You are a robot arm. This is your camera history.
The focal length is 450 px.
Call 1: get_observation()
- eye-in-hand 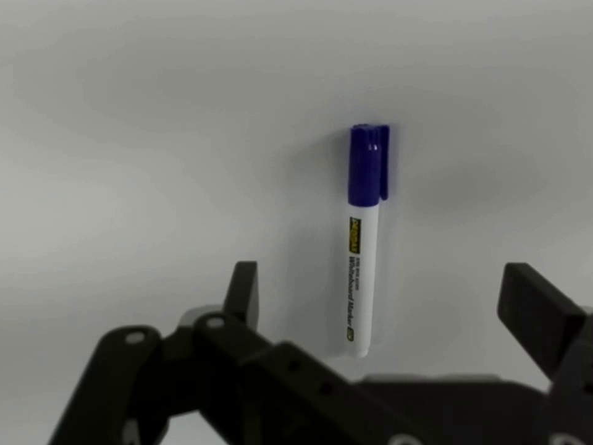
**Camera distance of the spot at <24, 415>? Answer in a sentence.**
From the lens, the spot at <24, 415> is about 31.6 cm away.

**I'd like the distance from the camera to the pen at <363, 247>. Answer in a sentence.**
Along the camera's viewing axis, the pen at <363, 247> is 23.3 cm out.

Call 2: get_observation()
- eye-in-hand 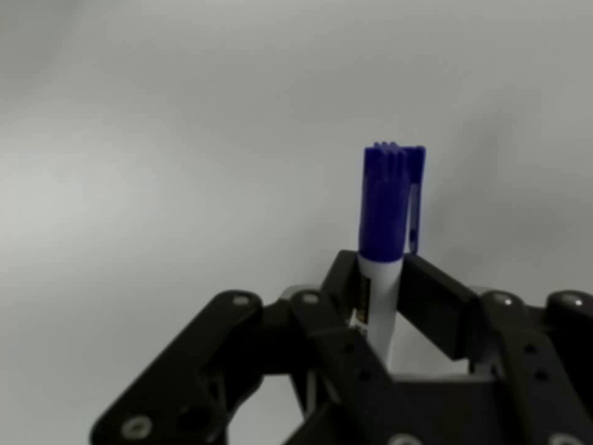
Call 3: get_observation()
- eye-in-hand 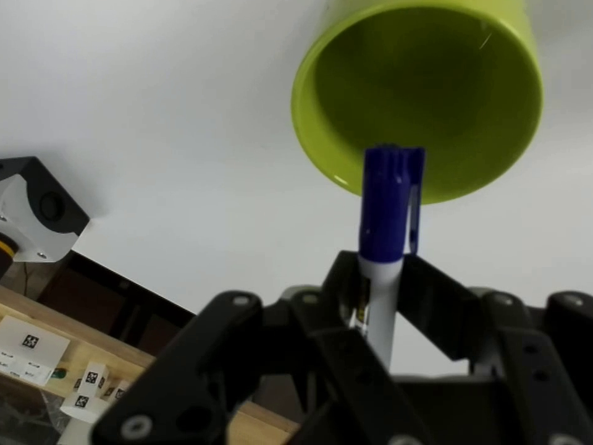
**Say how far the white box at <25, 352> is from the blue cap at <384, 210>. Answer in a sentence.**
The blue cap at <384, 210> lies at a distance from the white box at <25, 352> of about 90.5 cm.

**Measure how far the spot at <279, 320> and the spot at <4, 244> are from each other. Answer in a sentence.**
Between the spot at <279, 320> and the spot at <4, 244>, the distance is 35.7 cm.

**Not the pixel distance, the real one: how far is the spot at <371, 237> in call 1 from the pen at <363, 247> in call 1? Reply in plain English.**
Straight-line distance, the spot at <371, 237> in call 1 to the pen at <363, 247> in call 1: 0.7 cm.

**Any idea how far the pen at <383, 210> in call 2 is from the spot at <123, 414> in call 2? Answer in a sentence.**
The 3D distance between the pen at <383, 210> in call 2 and the spot at <123, 414> in call 2 comes to 9.3 cm.

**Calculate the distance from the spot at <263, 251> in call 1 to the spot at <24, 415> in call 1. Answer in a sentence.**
The distance from the spot at <263, 251> in call 1 to the spot at <24, 415> in call 1 is 21.8 cm.

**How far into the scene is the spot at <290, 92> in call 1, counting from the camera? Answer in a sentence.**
The distance from the camera to the spot at <290, 92> in call 1 is 21.6 cm.

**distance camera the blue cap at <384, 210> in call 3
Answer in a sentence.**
The blue cap at <384, 210> in call 3 sits 14.5 cm from the camera.

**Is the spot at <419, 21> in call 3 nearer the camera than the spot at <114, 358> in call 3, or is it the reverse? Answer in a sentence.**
When the spot at <419, 21> in call 3 and the spot at <114, 358> in call 3 are compared by distance to the camera, the closer is the spot at <419, 21> in call 3.

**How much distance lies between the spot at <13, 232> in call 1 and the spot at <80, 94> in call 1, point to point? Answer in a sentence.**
The distance of the spot at <13, 232> in call 1 from the spot at <80, 94> in call 1 is about 9.4 cm.

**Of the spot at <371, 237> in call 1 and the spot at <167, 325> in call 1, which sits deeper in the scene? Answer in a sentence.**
As for the spot at <371, 237> in call 1 and the spot at <167, 325> in call 1, the farther away is the spot at <167, 325> in call 1.

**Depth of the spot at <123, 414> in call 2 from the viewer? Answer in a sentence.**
The estimated depth of the spot at <123, 414> in call 2 from the camera is 8.4 cm.

